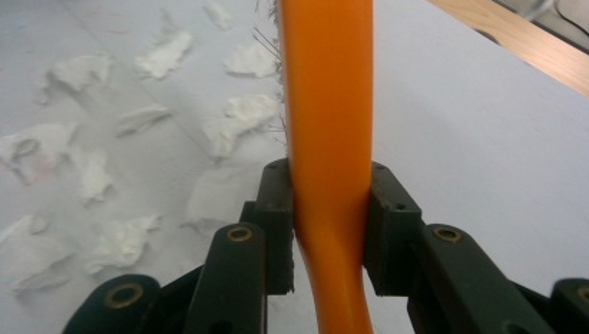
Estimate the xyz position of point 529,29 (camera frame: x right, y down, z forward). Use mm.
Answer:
(284, -166, 372)

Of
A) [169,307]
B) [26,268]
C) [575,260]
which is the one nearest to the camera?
[169,307]

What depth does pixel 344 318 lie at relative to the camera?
9.1 cm

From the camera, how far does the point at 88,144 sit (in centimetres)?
23.6

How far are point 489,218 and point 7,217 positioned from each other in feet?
1.107

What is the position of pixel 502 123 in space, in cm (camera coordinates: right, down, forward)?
(18.3, -3.8, 27.1)

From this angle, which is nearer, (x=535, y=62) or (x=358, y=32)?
(x=358, y=32)

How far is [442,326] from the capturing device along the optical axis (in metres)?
0.062

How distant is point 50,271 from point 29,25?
9.38 inches

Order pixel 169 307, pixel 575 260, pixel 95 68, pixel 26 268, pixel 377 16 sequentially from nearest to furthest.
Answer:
pixel 169 307 < pixel 26 268 < pixel 575 260 < pixel 95 68 < pixel 377 16

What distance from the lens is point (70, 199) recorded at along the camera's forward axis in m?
0.215

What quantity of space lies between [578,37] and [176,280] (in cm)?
182.5

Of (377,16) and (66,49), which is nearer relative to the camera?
(66,49)

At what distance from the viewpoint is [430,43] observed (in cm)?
31.2

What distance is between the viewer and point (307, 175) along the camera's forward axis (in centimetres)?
8.4

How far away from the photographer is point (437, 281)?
6.0cm

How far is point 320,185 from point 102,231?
185 mm

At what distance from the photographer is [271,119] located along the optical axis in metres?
0.254

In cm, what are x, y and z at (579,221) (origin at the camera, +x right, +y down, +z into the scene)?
(21.7, 4.1, 23.4)

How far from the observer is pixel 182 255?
0.203 meters

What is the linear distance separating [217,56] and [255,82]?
4.7cm

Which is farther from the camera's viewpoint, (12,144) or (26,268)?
(12,144)

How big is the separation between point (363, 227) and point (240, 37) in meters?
0.263
